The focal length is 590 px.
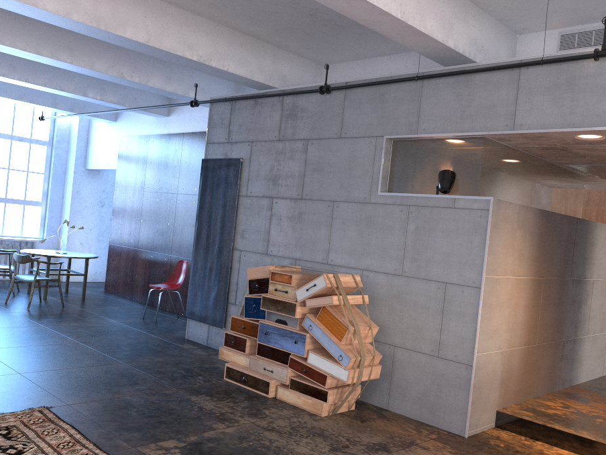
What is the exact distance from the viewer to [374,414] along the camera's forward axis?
5629 mm

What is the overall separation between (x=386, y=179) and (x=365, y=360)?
188 cm

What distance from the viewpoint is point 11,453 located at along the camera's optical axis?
3.94 metres

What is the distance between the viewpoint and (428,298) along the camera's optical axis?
18.3ft

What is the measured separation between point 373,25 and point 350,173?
1.76 meters

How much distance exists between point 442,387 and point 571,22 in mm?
3741

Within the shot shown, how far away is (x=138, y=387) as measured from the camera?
576 centimetres

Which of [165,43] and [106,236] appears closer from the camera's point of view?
[165,43]

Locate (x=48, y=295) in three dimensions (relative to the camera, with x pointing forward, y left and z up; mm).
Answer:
(10888, 4617, -1238)

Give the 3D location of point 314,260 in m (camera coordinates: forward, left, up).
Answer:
(6.68, -0.13, -0.37)

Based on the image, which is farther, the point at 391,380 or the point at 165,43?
the point at 165,43

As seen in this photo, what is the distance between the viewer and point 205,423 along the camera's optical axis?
4925 millimetres

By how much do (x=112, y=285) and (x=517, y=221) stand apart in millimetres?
8665

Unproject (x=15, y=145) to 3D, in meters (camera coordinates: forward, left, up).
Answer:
(12.64, 6.04, 1.72)

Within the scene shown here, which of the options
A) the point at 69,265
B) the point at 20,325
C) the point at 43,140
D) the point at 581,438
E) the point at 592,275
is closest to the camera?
the point at 581,438

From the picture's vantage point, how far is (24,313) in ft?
29.3

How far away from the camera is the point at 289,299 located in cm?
583

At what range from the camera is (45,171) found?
1312 centimetres

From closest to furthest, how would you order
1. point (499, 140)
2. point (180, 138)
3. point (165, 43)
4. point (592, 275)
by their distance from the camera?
1. point (499, 140)
2. point (165, 43)
3. point (592, 275)
4. point (180, 138)

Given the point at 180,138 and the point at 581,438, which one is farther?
the point at 180,138

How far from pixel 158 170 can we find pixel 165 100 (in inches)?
49.5

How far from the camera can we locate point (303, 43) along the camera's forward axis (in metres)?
7.40

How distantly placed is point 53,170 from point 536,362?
10862 millimetres
